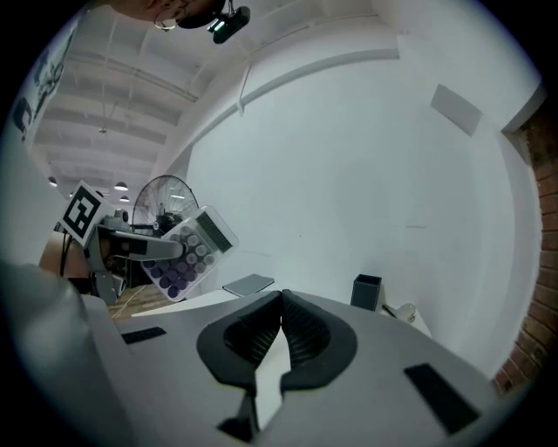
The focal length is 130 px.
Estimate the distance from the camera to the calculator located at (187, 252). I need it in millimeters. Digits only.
176
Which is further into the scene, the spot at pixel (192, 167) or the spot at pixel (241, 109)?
spot at pixel (192, 167)
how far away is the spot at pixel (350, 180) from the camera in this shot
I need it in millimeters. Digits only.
508
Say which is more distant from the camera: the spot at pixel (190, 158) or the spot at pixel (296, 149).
spot at pixel (190, 158)
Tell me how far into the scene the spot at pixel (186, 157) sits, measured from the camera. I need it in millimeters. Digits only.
1776
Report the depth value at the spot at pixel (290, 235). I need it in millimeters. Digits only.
644
